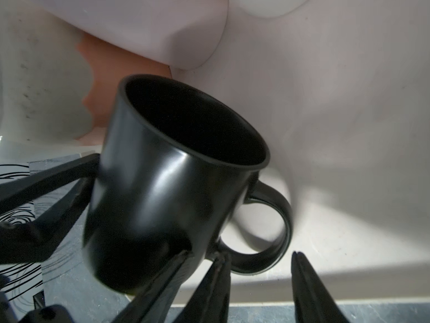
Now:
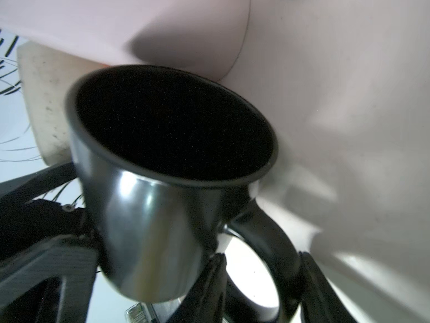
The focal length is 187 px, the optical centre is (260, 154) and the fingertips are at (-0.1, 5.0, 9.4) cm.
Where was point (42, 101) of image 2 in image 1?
[17, 58]
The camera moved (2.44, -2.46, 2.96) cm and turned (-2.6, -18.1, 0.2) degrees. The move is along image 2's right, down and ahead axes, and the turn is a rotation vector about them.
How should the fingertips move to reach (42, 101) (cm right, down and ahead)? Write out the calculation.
Match in image 1: (17, 58)
Lens distortion: small
Corrected for the turn = (17, 58) rotated by (2.6, 18.1, -0.2) degrees = (129, 75)
Disparity in x = 129 - 42 = 87 px
Pixels from centre = 129 - 260 = -131 px
Depth = (focal length * move right - pixels from centre * move ahead) / disparity = (187 * 2.44 - (-131) * 2.96) / 87 = (456.28 - (-387.76)) / 87 = 844.04 / 87 = 9.7 cm
Right of the camera = (x - centre x) * depth / focal length = (42 - 260) * 9.7 / 187 = -11.3 cm
Down from the camera = (y - centre y) * depth / focal length = (101 - 154) * 9.7 / 187 = -2.7 cm
Offset = (right, down, depth) - fingertips = (-11.3, -2.7, 9.7) - (-0.1, 5.0, 9.4) = (-11.2, -7.7, 0.3) cm
Would the fingertips close on that exact spot? no
